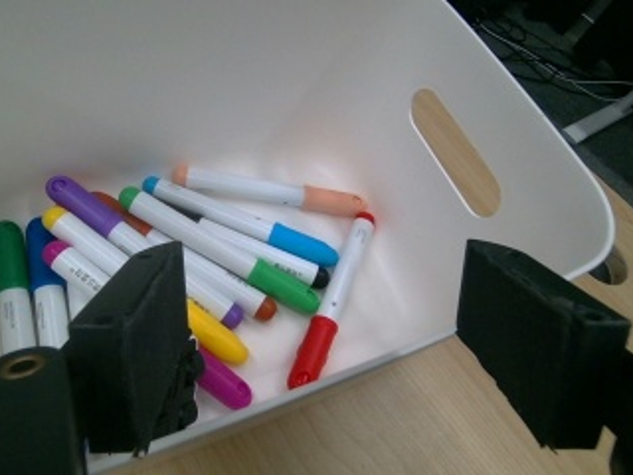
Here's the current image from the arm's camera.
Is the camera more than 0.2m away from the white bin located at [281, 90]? yes
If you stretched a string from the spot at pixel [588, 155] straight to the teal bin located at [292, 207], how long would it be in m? The camera can't see the teal bin from here.
